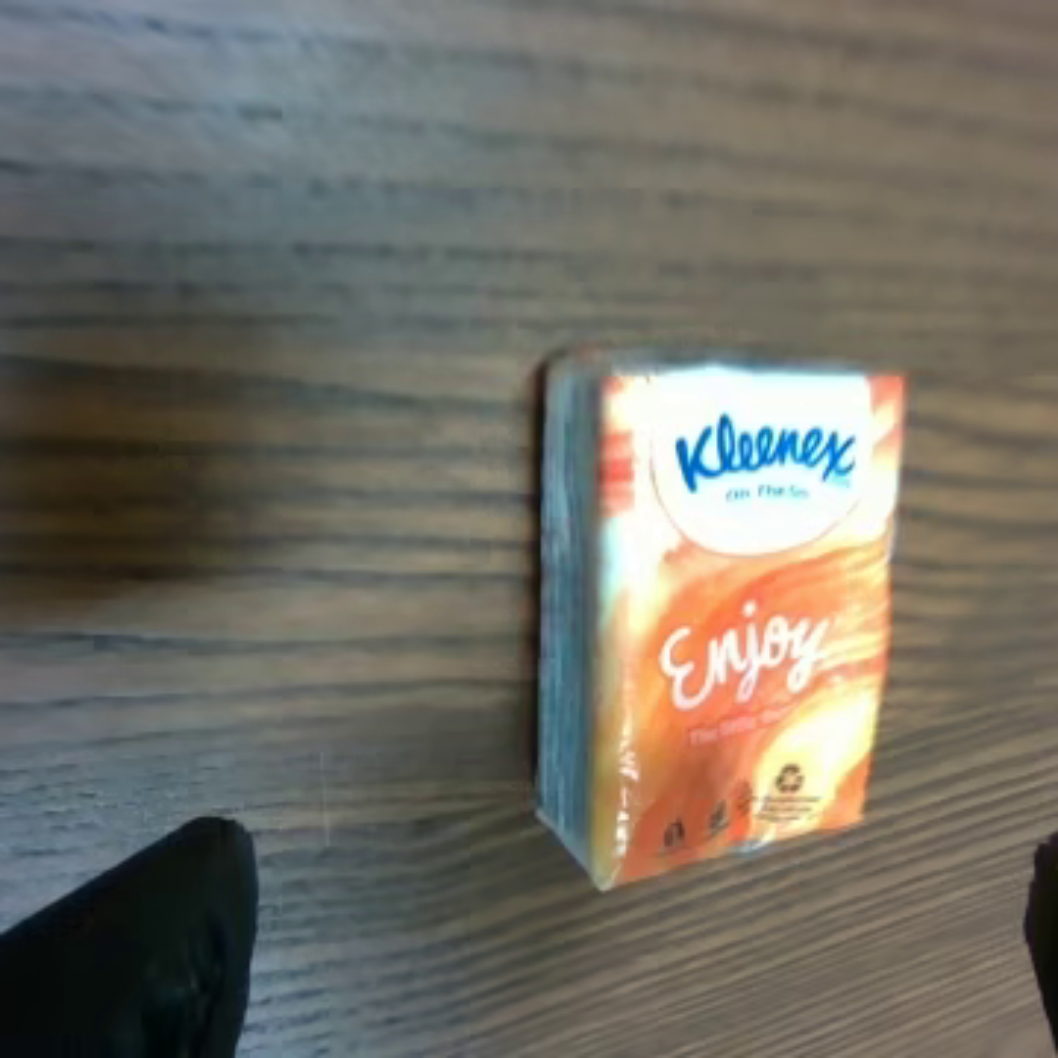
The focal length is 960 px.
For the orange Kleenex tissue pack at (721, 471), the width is 5.4 cm.
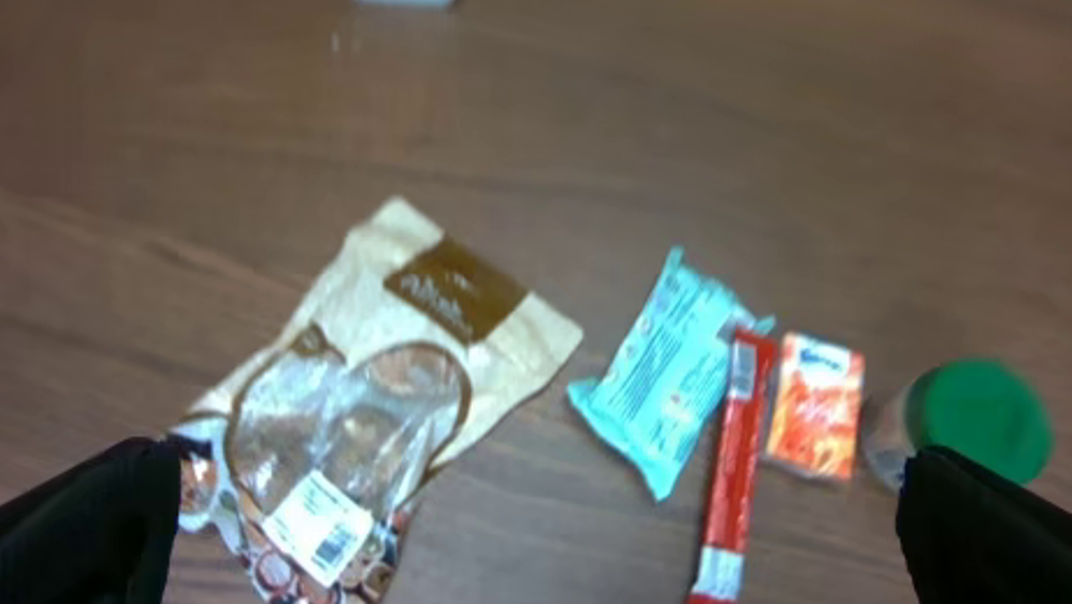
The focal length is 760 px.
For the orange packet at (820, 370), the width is 5.2 cm.
